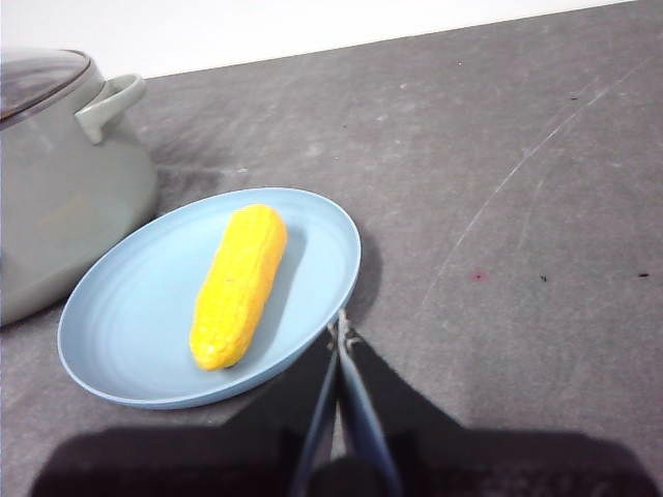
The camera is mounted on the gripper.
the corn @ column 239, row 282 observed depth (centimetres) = 27.3
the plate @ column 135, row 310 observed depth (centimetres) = 31.9
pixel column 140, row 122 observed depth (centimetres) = 63.6
